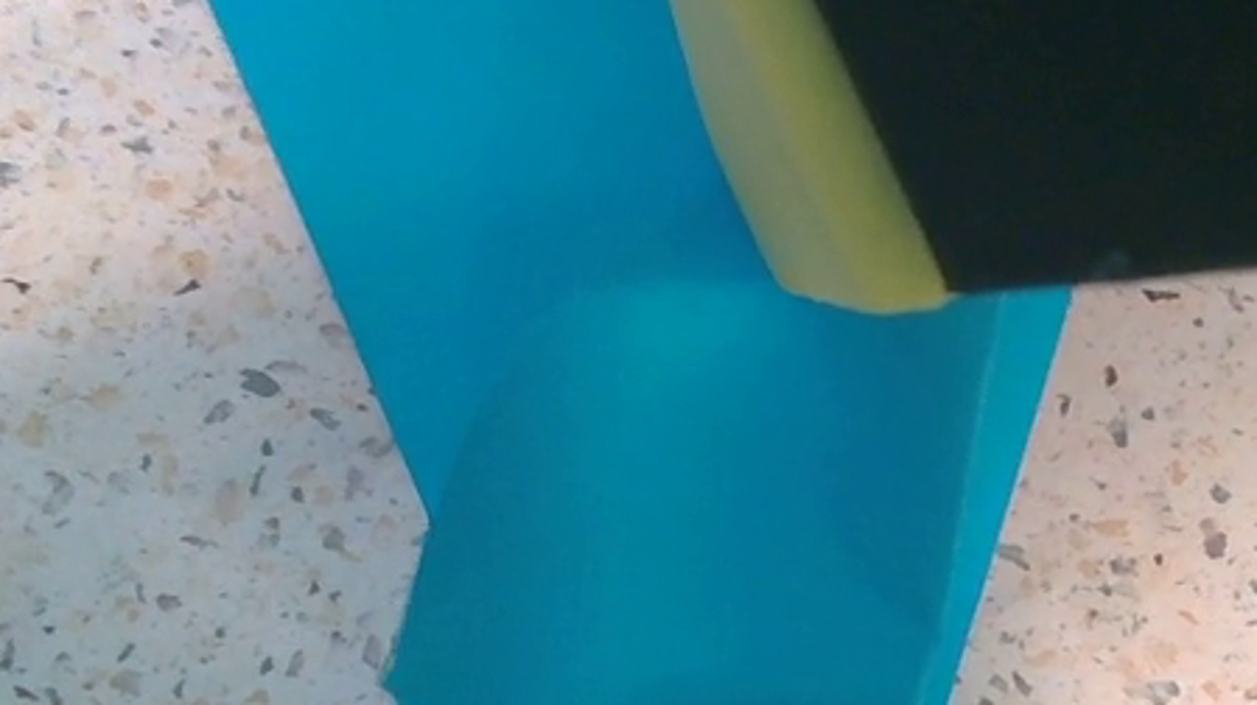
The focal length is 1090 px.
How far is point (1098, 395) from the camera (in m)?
0.130
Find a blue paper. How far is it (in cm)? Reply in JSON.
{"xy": [718, 493], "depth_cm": 11.2}
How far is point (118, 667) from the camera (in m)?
0.126
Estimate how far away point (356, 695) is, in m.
0.125
